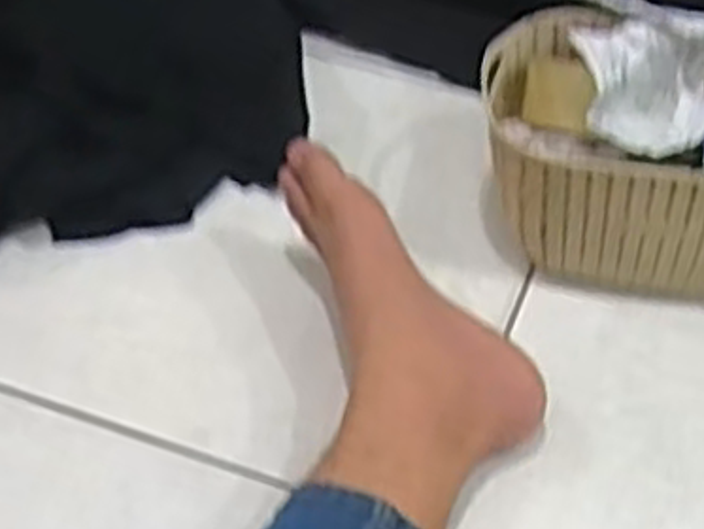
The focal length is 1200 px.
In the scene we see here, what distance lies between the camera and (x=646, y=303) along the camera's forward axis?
2.638ft

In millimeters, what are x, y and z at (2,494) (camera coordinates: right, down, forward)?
(-195, 128, 692)

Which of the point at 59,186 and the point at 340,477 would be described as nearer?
the point at 340,477

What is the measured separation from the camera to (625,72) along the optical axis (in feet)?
2.436

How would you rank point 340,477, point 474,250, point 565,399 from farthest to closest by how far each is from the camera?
point 474,250 > point 565,399 > point 340,477

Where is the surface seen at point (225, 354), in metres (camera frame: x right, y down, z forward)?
(-0.079, 0.056, 0.765)

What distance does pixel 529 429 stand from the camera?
2.295 ft

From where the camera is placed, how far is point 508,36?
2.737ft

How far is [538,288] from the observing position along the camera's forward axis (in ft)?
2.648

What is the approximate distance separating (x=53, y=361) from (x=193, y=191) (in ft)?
0.529

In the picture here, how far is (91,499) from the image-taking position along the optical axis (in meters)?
0.692

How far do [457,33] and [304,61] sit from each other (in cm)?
14.5

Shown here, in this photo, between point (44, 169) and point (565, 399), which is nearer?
point (565, 399)

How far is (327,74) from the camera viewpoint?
919mm

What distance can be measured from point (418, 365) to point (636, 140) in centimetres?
22.7

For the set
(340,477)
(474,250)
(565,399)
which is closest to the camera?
(340,477)

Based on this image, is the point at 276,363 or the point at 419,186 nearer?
the point at 276,363

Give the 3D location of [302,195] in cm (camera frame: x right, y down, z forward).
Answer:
(-3.1, -4.3, 75.7)

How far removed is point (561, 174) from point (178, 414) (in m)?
0.276

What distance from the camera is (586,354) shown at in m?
0.762

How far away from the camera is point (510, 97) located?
82.6 cm

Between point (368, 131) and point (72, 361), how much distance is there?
0.913 feet

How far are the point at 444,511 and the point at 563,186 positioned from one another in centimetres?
22.0
